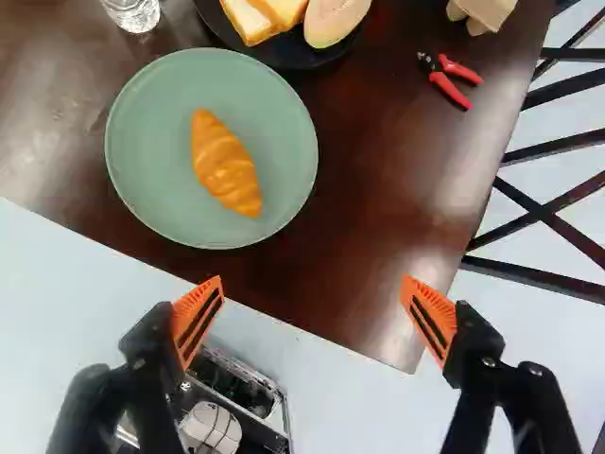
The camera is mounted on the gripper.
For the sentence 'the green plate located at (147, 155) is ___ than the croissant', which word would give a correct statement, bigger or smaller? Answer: bigger
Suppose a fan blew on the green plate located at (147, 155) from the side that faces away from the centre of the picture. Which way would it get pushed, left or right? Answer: right
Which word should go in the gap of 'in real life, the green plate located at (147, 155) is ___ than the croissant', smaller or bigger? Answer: bigger
